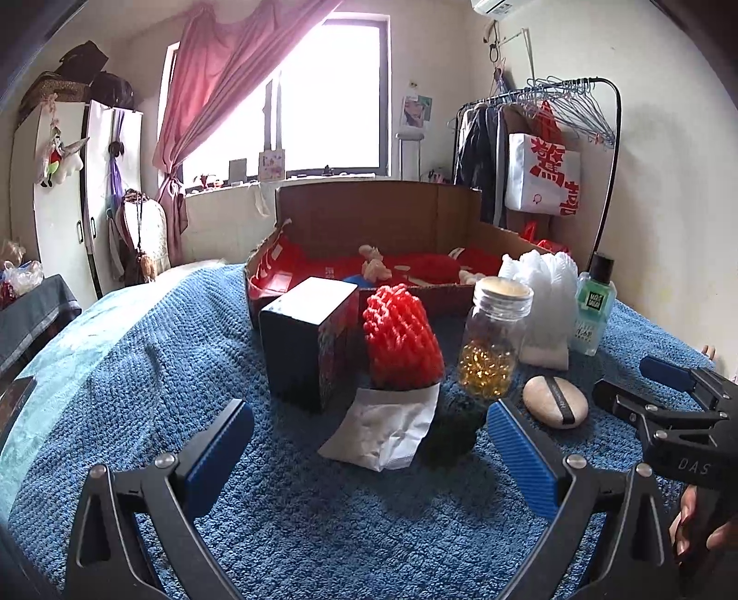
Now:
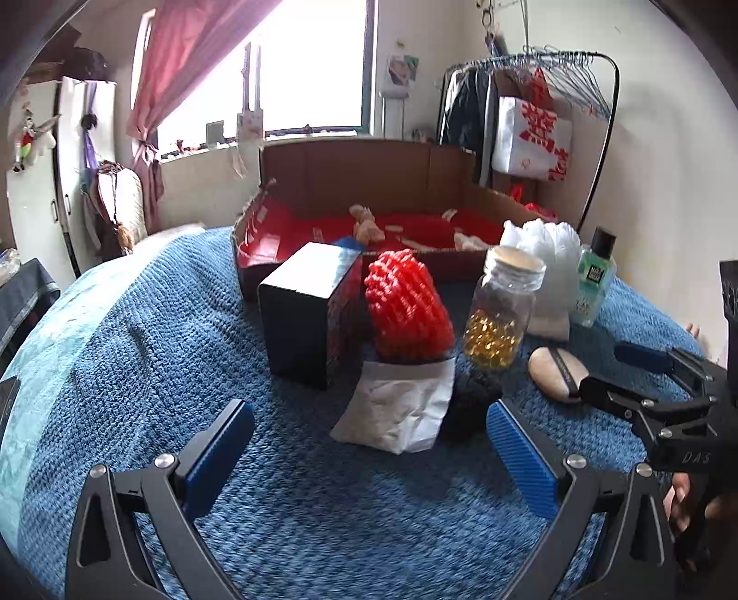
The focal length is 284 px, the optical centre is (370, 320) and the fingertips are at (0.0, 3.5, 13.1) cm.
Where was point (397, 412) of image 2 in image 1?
[382, 433]
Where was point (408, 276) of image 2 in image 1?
[401, 308]
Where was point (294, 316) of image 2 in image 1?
[290, 341]
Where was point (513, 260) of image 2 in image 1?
[500, 289]
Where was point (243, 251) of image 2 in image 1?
[254, 284]
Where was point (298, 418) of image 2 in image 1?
[291, 436]
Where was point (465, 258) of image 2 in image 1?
[464, 293]
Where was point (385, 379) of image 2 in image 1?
[375, 403]
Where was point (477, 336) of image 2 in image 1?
[468, 365]
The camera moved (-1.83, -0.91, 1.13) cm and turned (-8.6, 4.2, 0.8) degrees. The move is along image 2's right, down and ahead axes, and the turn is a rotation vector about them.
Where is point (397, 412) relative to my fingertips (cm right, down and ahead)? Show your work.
Same point in image 1: (382, 433)
Lens distortion: small
With the camera's turn undone = (382, 433) rotated by (8.6, -4.2, -0.8) degrees = (362, 386)
Disparity in x = 362 − 397 = -35 px
Pixels from centre = 362 − 370 = -8 px
Depth = (focal length × move right − pixels from centre × move ahead) / disparity = (284 × (-1.83) − (-8) × 1.13) / (-35) = (-519.72 − (-9.04)) / (-35) = -510.68 / (-35) = 14.6 cm
Right of the camera ≈ 1.5 cm
Down from the camera ≈ 4.9 cm
From the fingertips = (right, down, depth) − fingertips = (1.5, 4.9, 14.6) − (0.0, 3.5, 13.1) = (1.5, 1.4, 1.5) cm
Between the fingers? no
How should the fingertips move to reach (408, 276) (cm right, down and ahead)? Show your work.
Same point in image 1: (401, 308)
Lens distortion: small
With the camera's turn undone = (401, 308) rotated by (8.6, -4.2, -0.8) degrees = (380, 265)
Disparity in x = 380 − 408 = -28 px
Pixels from centre = 380 − 370 = 10 px
Depth = (focal length × move right − pixels from centre × move ahead) / disparity = (284 × (-1.83) − 10 × 1.13) / (-28) = (-519.72 − 11.3) / (-28) = -531.02 / (-28) = 19.0 cm
Right of the camera = (x − centre x) × depth / focal length = (408 − 370) × 19.0 / 284 = 2.5 cm
Down from the camera = (y − centre y) × depth / focal length = (276 − 320) × 19.0 / 284 = -2.9 cm
From the fingertips = (right, down, depth) − fingertips = (2.5, -2.9, 19.0) − (0.0, 3.5, 13.1) = (2.5, -6.4, 5.9) cm
Between the fingers? no
